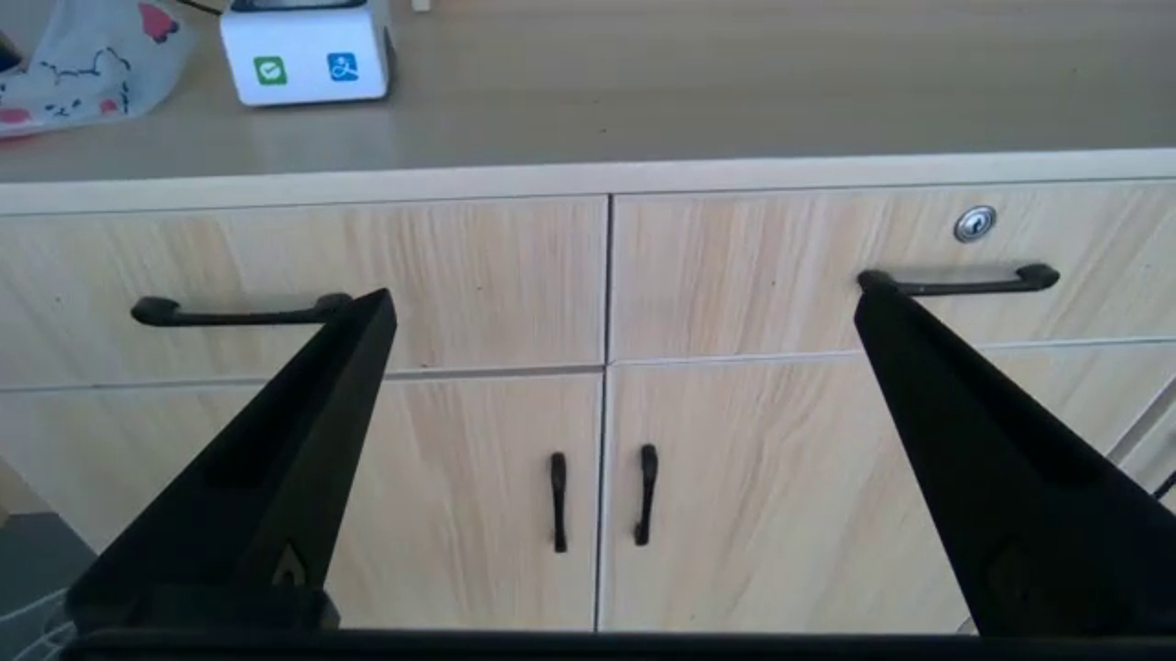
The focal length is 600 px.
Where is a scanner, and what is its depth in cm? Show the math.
Location: (305, 56)
Endpoints: (225, 53), (392, 53)
Apparent size = 392 - 225 = 167 px
Real size ≈ 10.2 cm
Depth = focal length · real size / apparent size = 600 · 10.2 / 167 = 36.6 cm
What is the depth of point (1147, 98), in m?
0.418
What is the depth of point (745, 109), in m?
0.396
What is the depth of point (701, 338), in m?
0.420
